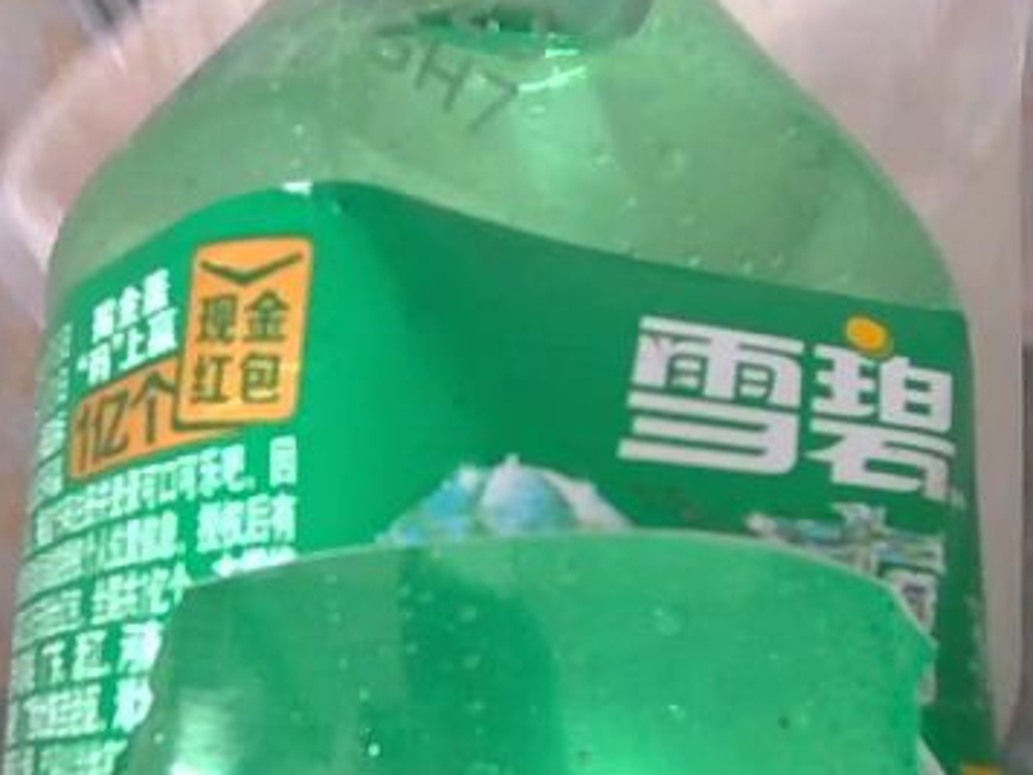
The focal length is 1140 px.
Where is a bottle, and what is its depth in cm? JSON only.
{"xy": [503, 605], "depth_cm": 5.3}
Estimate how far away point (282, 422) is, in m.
0.056
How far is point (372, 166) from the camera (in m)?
0.060
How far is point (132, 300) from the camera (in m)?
0.063
